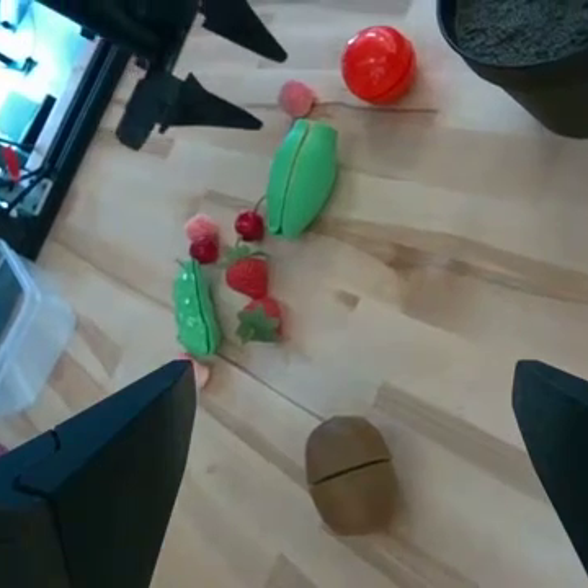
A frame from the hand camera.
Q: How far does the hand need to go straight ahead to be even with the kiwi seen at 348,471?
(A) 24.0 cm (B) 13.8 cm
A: B
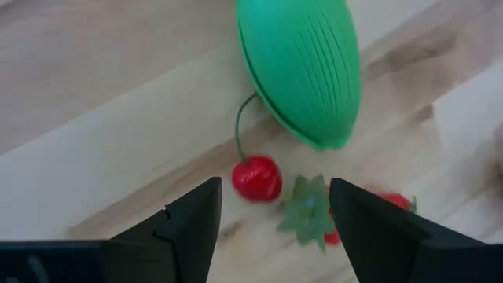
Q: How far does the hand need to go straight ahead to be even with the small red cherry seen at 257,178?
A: 1.5 cm
